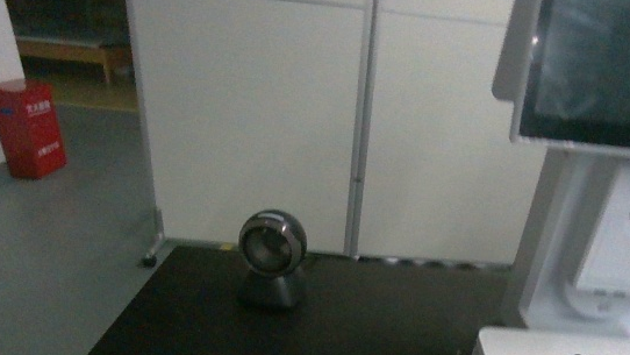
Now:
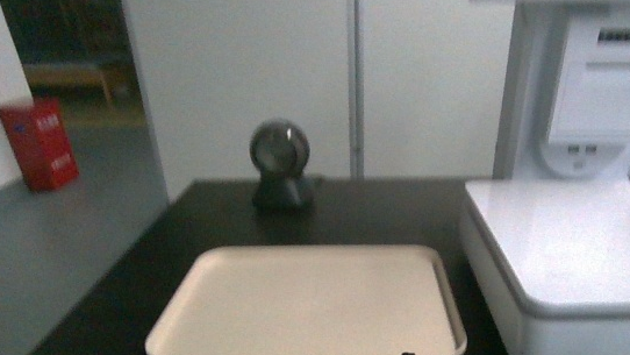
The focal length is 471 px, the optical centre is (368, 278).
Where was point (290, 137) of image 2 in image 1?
[284, 234]
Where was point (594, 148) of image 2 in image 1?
[624, 295]
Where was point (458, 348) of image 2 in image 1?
out of view
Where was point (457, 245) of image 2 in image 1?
out of view
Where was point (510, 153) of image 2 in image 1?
[530, 282]
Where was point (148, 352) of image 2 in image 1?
out of view
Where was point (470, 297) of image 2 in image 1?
out of view
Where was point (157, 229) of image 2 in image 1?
[125, 323]
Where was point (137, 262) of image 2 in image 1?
out of view
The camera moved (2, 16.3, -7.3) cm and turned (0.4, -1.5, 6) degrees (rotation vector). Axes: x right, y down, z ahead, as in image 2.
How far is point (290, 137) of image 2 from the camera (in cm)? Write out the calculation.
Same point in image 1: (284, 234)
Lens distortion: small
Corrected for the turn = (284, 234) rotated by (-0.4, 1.5, -6) degrees = (293, 246)
Shift in y = 246 - 137 = 109 px
Pixels from centre = 246 - 278 = -32 px
Depth = (focal length · move down - pixels from centre · move ahead) / shift = (471 · 16.3 - (-32) · (-7.3)) / 109 = (7677.3 - 233.6) / 109 = 7443.7 / 109 = 68.3 cm
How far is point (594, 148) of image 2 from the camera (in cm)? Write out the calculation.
Same point in image 1: (624, 295)
Lens distortion: small
Corrected for the turn = (624, 295) rotated by (-0.4, 1.5, -6) degrees = (641, 271)
Shift in y = 271 - 148 = 123 px
Pixels from centre = 271 - 278 = -7 px
Depth = (focal length · move down - pixels from centre · move ahead) / shift = (471 · 16.3 - (-7) · (-7.3)) / 123 = (7677.3 - 51.1) / 123 = 7626.2 / 123 = 62.0 cm
